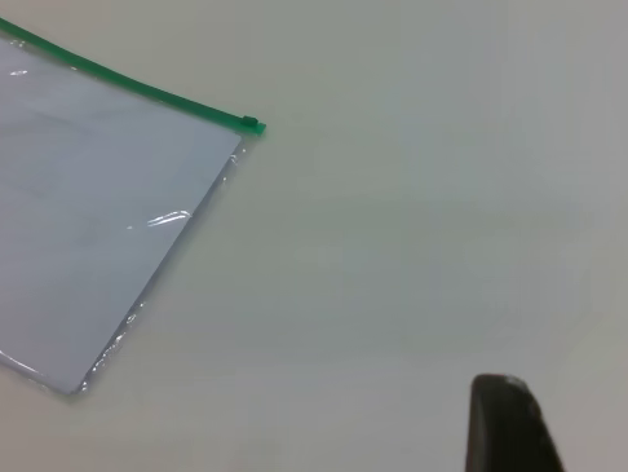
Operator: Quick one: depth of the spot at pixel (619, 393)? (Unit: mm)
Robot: 484
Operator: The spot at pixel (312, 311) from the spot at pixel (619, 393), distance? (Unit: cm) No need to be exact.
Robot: 19
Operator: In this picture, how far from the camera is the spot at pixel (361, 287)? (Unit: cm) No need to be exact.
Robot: 52
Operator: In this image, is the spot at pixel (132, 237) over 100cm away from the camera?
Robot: no
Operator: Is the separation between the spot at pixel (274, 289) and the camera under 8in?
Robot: no
